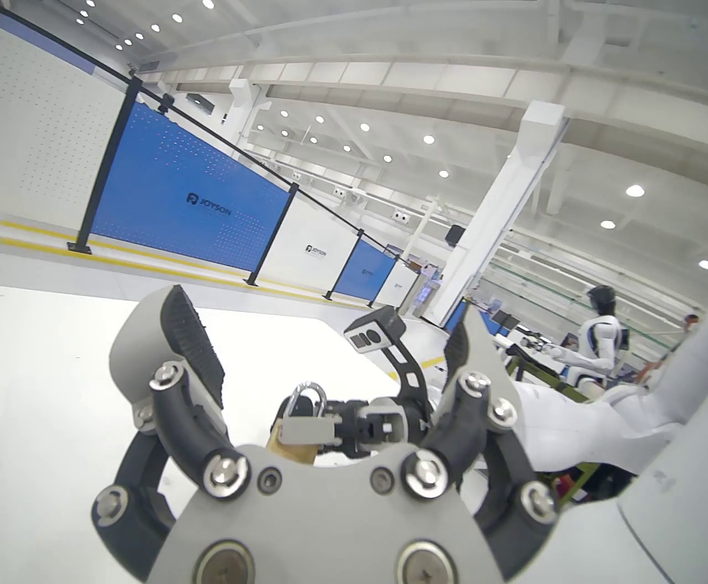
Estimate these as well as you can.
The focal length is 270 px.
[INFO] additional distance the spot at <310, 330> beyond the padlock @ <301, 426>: 0.6 meters
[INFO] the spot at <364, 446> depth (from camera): 0.2 meters
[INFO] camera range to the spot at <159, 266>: 2.0 meters
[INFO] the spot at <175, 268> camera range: 2.2 meters
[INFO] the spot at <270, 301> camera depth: 2.7 meters
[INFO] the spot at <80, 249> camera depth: 1.7 meters
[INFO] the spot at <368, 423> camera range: 0.2 meters
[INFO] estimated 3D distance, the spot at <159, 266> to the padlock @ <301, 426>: 2.3 meters
